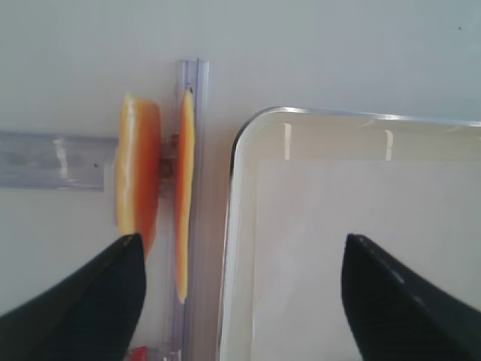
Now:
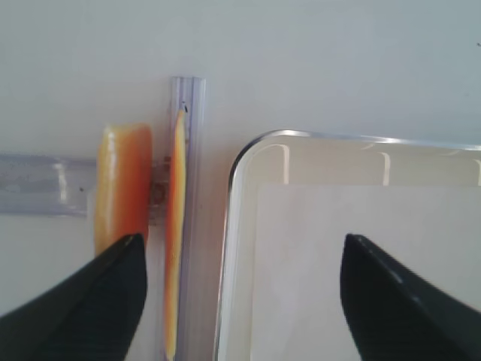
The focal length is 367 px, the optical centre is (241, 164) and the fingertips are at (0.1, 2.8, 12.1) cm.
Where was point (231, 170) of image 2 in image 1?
[233, 146]
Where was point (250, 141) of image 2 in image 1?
[250, 118]
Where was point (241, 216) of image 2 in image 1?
[243, 191]
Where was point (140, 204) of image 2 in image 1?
[151, 178]
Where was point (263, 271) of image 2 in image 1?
[264, 242]
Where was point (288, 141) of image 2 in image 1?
[289, 118]
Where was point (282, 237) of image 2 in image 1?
[283, 210]
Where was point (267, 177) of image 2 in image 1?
[268, 152]
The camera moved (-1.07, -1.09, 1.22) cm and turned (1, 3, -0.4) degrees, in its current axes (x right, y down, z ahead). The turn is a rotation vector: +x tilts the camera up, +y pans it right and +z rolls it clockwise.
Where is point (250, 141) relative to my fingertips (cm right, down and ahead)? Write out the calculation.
Same point in image 1: (250, 118)
Lens distortion: small
Without the rotation = (250, 118) rotated by (-1, -3, 0.4) degrees = (231, 124)
Disparity in x = 231 - 250 = -19 px
Pixels from centre = 231 - 241 = -10 px
Depth = (focal length * move right - pixels from centre * move ahead) / disparity = (367 * (-1.07) - (-10) * 1.22) / (-19) = (-392.69 - (-12.2)) / (-19) = -380.49 / (-19) = 20.0 cm
Right of the camera = (x - centre x) * depth / focal length = (250 - 241) * 20.0 / 367 = 0.5 cm
Down from the camera = (y - centre y) * depth / focal length = (141 - 164) * 20.0 / 367 = -1.3 cm
Offset = (right, down, depth) - fingertips = (0.5, -1.3, 20.0) - (0.1, 2.8, 12.1) = (0.4, -4.1, 7.9) cm
Would closing now pinch that exact spot? no
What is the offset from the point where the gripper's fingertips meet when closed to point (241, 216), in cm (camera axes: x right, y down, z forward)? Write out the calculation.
Same point in image 1: (243, 191)
Lens distortion: small
Without the rotation = (243, 191) rotated by (-1, -3, 0.4) degrees = (224, 197)
Disparity in y = 197 - 216 = -19 px
Pixels from centre = 197 - 164 = 33 px
Depth = (focal length * move down - pixels from centre * move ahead) / disparity = (367 * (-1.09) - 33 * 1.22) / (-19) = (-400.03 - 40.26) / (-19) = -440.29 / (-19) = 23.2 cm
Right of the camera = (x - centre x) * depth / focal length = (241 - 241) * 23.2 / 367 = 0.0 cm
Down from the camera = (y - centre y) * depth / focal length = (216 - 164) * 23.2 / 367 = 3.3 cm
Offset = (right, down, depth) - fingertips = (0.0, 3.3, 23.2) - (0.1, 2.8, 12.1) = (-0.1, 0.5, 11.1) cm
Would closing now pinch that exact spot? no
